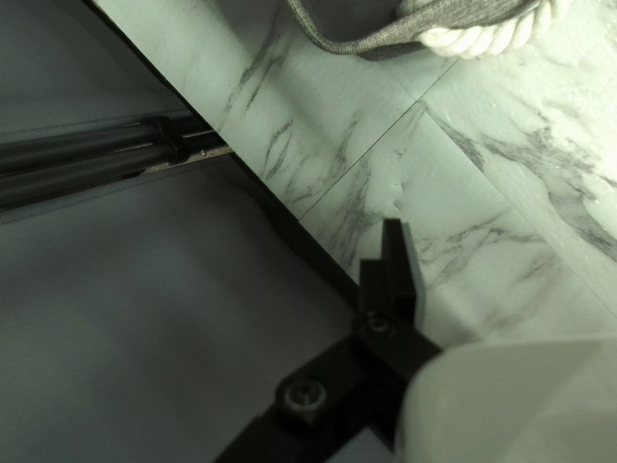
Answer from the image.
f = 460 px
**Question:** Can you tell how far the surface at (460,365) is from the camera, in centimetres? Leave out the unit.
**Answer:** 7.2

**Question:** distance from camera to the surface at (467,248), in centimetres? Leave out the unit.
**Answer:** 38.8

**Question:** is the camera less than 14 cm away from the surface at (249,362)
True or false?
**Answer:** false

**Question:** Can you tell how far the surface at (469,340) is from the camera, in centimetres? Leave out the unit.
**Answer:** 41.0

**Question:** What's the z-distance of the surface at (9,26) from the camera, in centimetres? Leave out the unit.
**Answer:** 43.1

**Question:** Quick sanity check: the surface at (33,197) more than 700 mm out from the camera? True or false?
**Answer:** false

